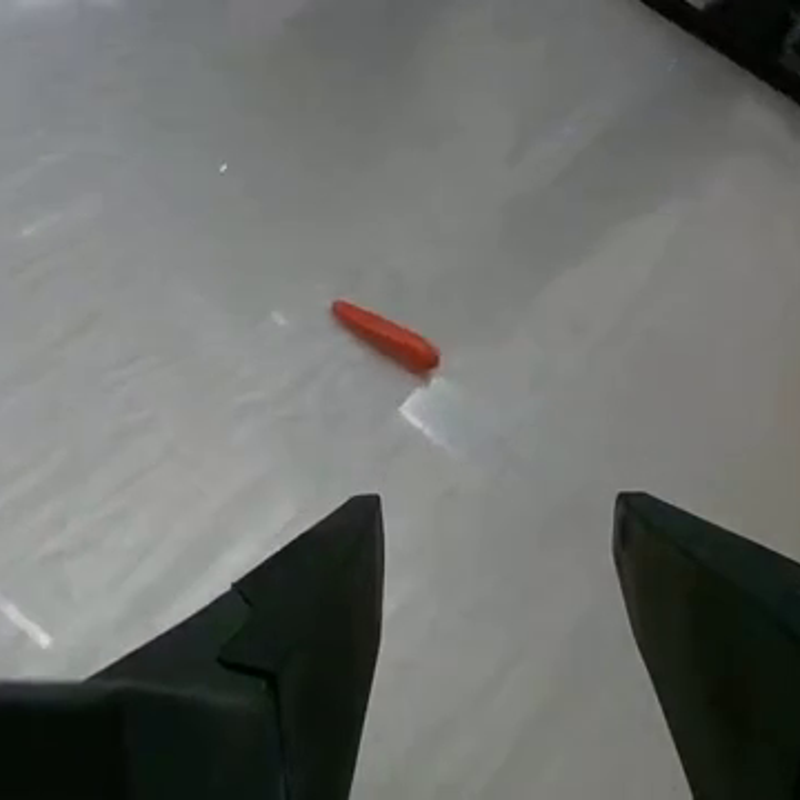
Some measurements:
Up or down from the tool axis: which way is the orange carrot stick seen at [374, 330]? Down.
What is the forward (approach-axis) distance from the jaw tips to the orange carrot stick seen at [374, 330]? About 8.9 inches.
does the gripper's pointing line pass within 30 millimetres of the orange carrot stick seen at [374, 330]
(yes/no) No.
